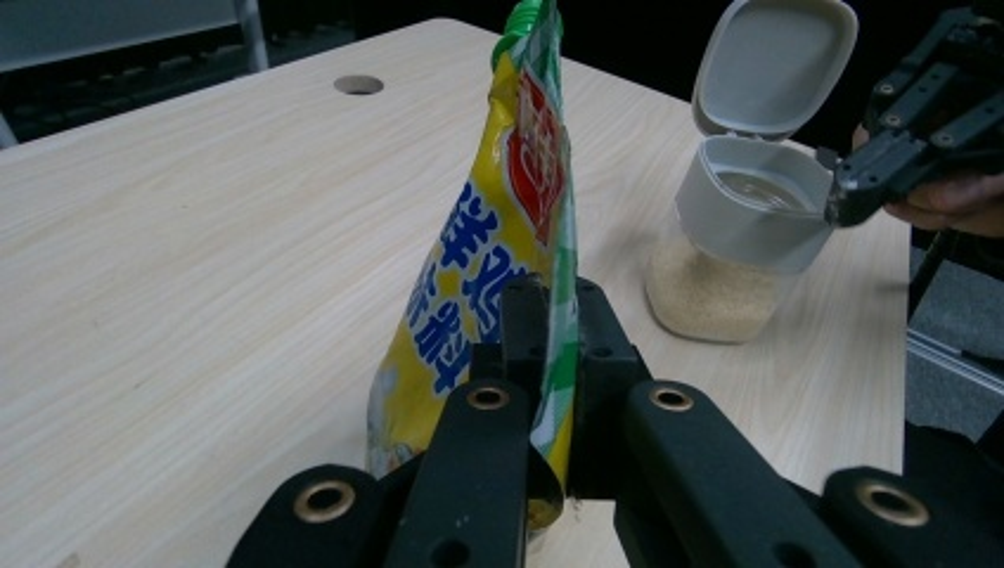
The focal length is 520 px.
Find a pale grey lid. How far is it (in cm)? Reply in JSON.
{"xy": [780, 50], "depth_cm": 28.2}
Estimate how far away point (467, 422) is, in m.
0.067
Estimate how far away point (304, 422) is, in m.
0.250
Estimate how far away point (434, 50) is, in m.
0.612
